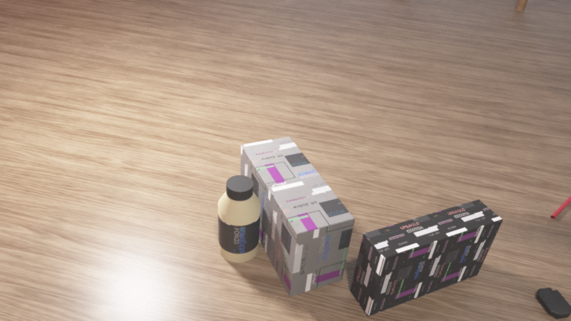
Operator: If I'm looking through this camera, how far away is the box at (297,216)?
A) 482.1 cm
B) 48.2 cm
C) 103.9 cm
D) 223.8 cm
Robot: B) 48.2 cm
Operator: What's the length of the vector from the box at (297,216) to the bottle at (239,220)?
A) 33.4 cm
B) 11.9 cm
C) 20.0 cm
D) 7.1 cm
Robot: D) 7.1 cm
Operator: Pixel (416,222) further away than pixel (145,27)?
A) No
B) Yes
Robot: A) No
Operator: Tell me how far into the scene the plug at (554,302) sits, measured from the camera.
A) 52.6 cm
B) 25.9 cm
Robot: A) 52.6 cm
Operator: Which sits further from the lens, pixel (487,237) or pixel (354,211)?
A) pixel (487,237)
B) pixel (354,211)
Robot: B) pixel (354,211)
Operator: How far is it from pixel (108,252) over to the plug at (554,302)?
A) 26.2 cm
B) 101.5 cm
C) 51.6 cm
D) 13.3 cm
Robot: C) 51.6 cm
Operator: How far is the bottle at (239,220) from where the picture was taken?
A) 51.4 cm
B) 159.4 cm
C) 29.2 cm
D) 90.5 cm
Robot: A) 51.4 cm
